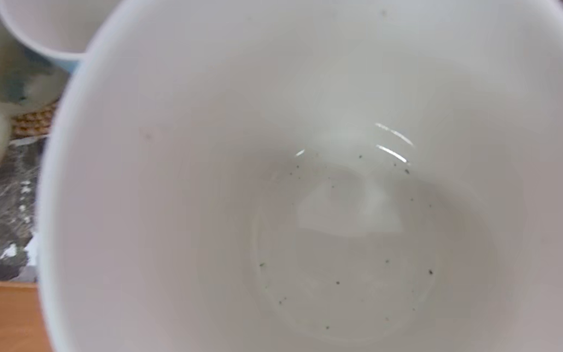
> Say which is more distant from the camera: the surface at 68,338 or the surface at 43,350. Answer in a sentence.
The more distant is the surface at 43,350.
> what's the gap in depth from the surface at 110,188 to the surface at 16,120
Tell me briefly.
About 238 millimeters further away.
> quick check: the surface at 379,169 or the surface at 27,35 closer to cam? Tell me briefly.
Looks like the surface at 379,169.
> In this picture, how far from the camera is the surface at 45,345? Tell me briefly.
Estimated at 264 millimeters.
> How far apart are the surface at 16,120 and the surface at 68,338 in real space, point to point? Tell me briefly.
Around 298 millimeters, point to point.
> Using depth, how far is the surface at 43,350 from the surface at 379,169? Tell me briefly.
Roughly 261 millimeters.
